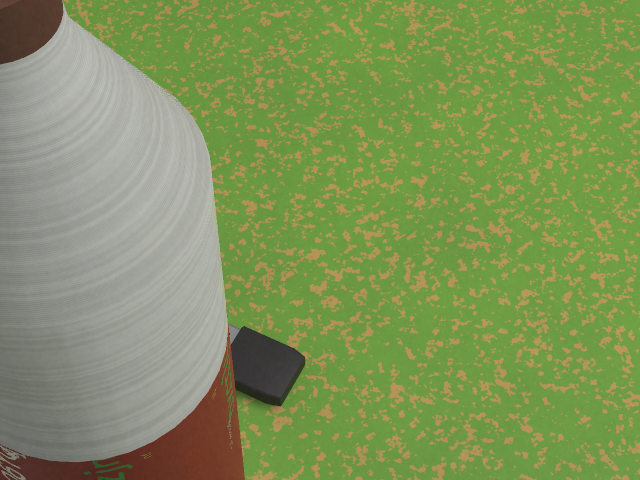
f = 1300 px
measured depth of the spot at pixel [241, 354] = 566 mm.
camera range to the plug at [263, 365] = 563 mm.
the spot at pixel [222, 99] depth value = 660 mm.
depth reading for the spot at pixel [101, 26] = 688 mm.
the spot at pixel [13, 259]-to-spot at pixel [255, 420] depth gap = 252 mm.
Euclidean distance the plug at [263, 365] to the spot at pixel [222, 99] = 161 mm.
